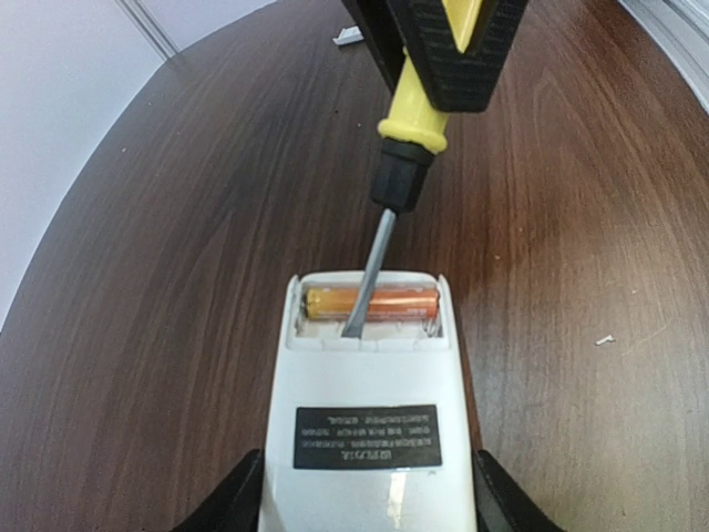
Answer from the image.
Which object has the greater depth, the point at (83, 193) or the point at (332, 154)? point at (83, 193)
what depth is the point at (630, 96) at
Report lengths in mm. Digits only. 143
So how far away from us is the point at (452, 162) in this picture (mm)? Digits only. 164
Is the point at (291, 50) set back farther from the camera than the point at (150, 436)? yes
